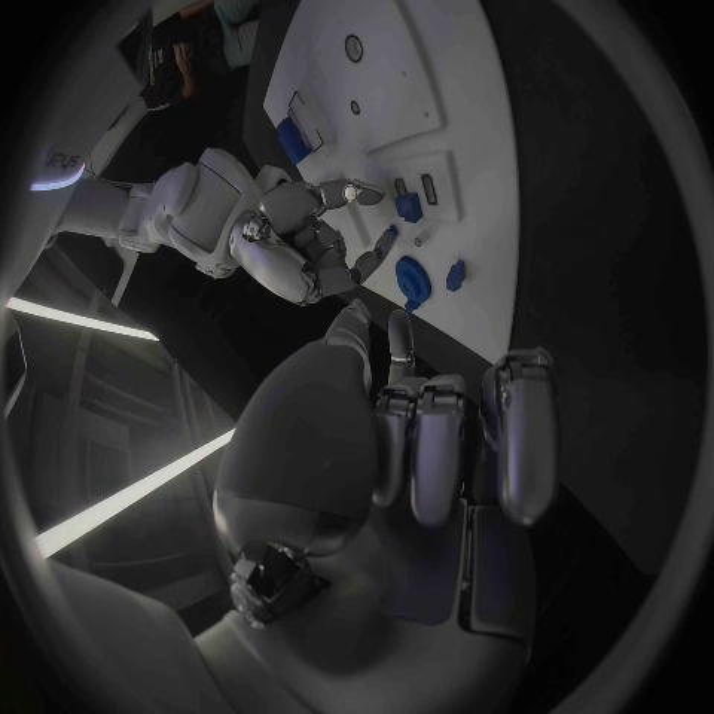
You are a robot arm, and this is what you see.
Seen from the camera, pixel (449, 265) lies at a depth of 19.9 centimetres.
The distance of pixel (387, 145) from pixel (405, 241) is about 10.6 centimetres.
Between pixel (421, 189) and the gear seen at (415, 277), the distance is 10.5 centimetres.
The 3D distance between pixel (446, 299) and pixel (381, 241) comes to 10.3 centimetres.
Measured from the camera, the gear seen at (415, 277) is 25.1 centimetres away.
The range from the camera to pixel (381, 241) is 22.8 centimetres.
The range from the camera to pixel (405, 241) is 23.8 centimetres.
